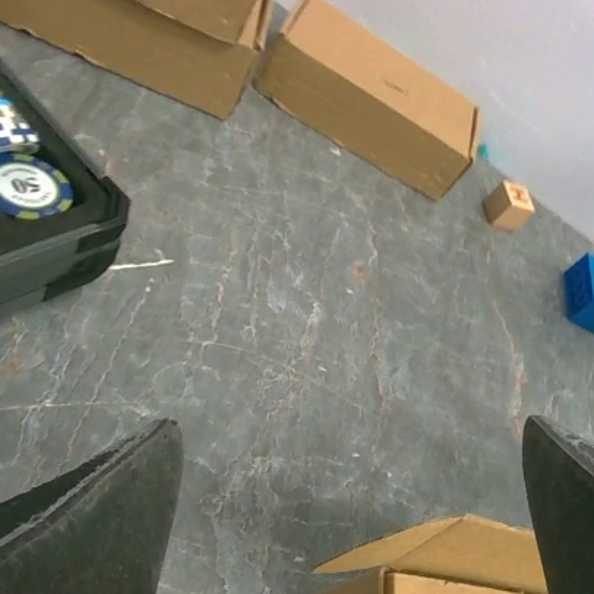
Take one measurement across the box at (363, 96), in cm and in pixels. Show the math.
Actual span ≈ 17.8 cm
Edge pixels: (278, 38), (467, 166)
Span in the image = sqrt((467 - 278)^2 + (166 - 38)^2) = 228 px
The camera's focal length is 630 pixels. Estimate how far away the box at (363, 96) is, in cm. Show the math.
Depth = focal length * actual span / span in the image = 630 * 17.8 / 228 = 49.2 cm
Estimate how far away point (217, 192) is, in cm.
42.3
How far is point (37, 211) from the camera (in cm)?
28.5
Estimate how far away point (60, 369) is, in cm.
30.8
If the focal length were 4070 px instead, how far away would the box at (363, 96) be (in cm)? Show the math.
Depth = focal length * actual span / span in the image = 4070 * 17.8 / 228 = 317.7 cm
